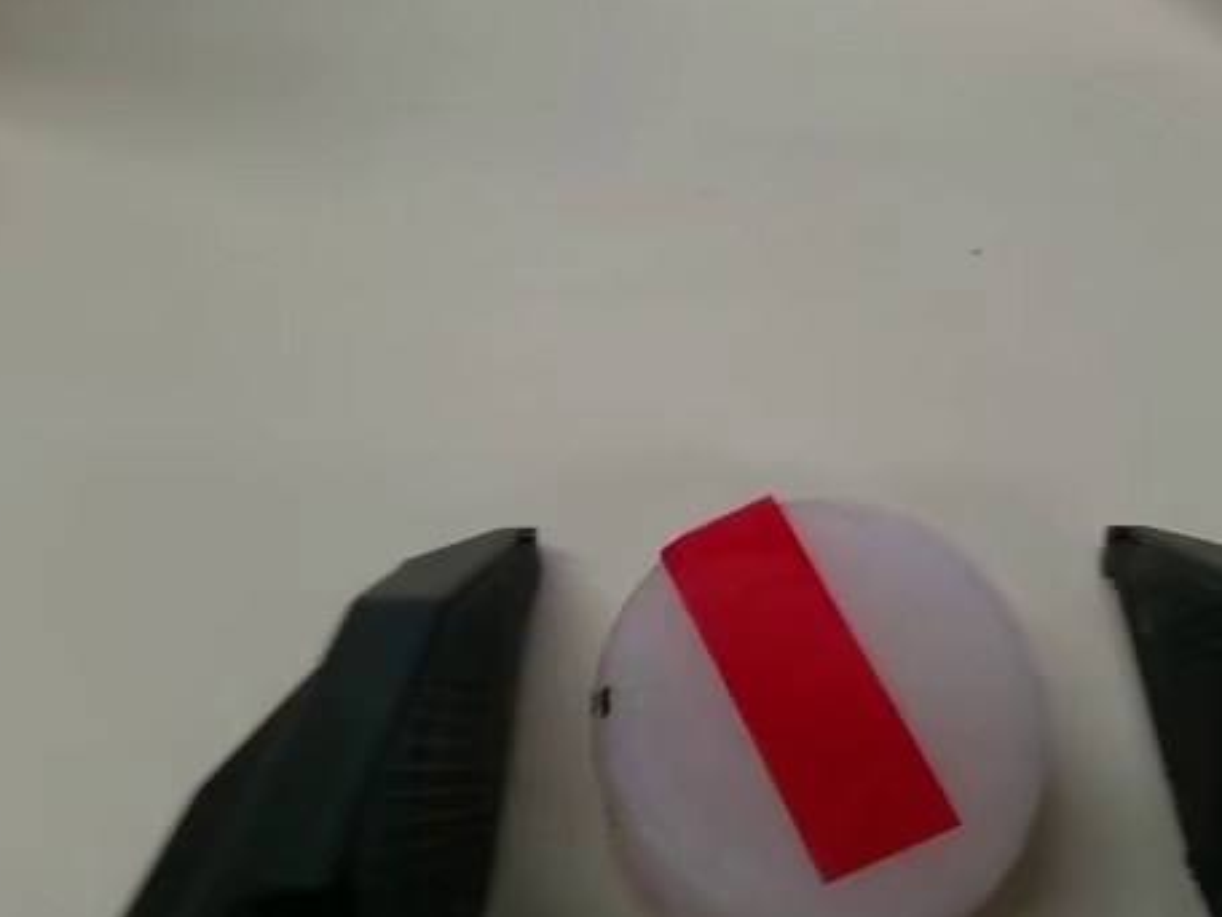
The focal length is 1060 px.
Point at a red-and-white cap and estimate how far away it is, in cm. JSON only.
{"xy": [821, 744], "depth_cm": 8.2}
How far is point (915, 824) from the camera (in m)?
0.079
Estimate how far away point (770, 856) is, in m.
0.078
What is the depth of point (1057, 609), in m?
0.103
